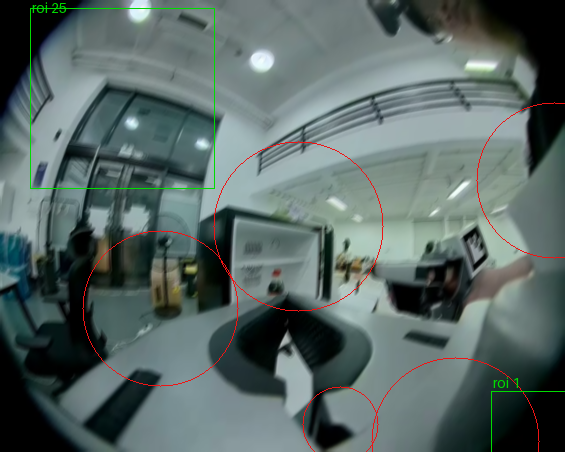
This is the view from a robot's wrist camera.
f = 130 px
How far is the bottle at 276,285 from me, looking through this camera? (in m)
0.49 meters
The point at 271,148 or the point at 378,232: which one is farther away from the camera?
The point at 378,232
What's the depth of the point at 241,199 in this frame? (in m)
3.43 meters
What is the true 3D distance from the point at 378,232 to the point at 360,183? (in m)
3.78 meters
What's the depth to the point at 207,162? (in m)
3.09 meters
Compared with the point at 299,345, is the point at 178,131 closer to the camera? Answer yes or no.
No
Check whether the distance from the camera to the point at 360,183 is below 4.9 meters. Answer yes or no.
Yes
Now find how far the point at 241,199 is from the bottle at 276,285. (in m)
3.28 meters
